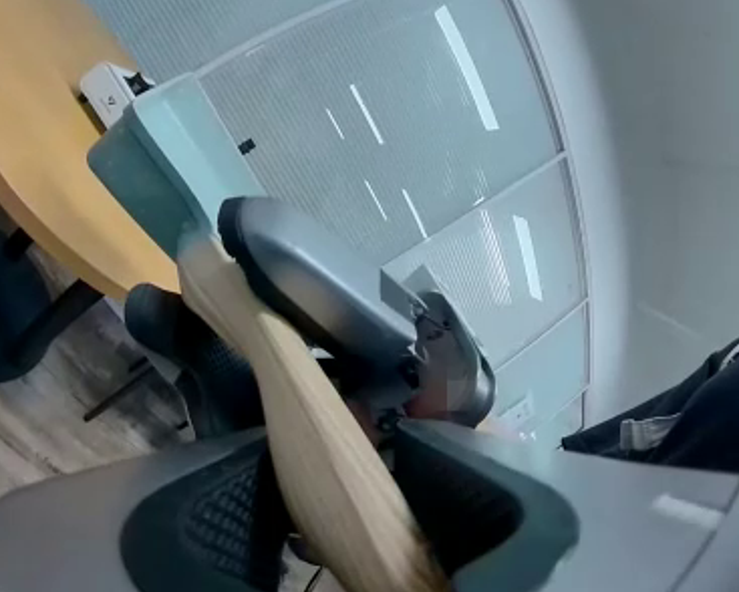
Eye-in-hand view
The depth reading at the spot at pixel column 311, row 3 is 0.87 m.
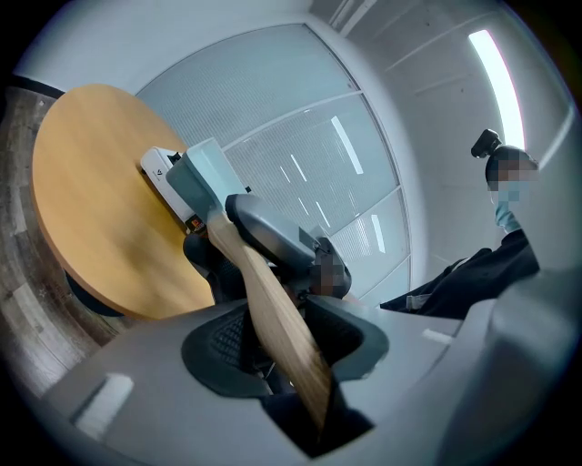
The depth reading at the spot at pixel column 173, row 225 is 0.28 m.
